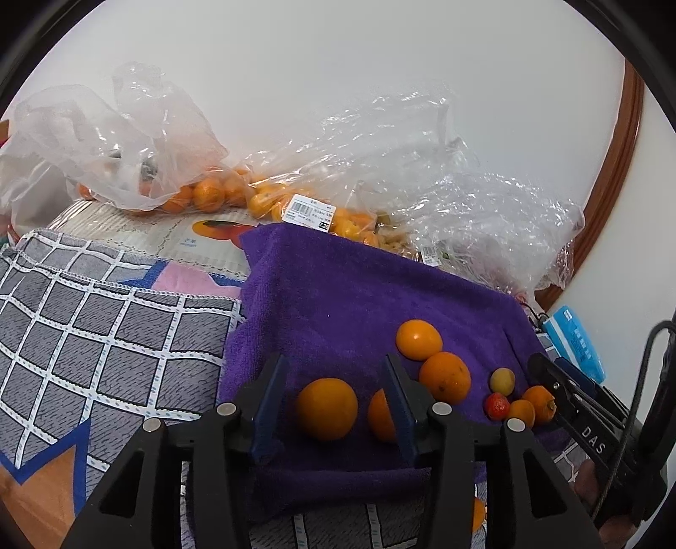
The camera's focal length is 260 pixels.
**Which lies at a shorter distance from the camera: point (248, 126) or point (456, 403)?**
point (456, 403)

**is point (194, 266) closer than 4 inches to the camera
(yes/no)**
no

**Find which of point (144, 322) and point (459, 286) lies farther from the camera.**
point (459, 286)

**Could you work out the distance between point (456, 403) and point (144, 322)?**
8.8 inches

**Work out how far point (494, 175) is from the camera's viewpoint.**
10.0 inches

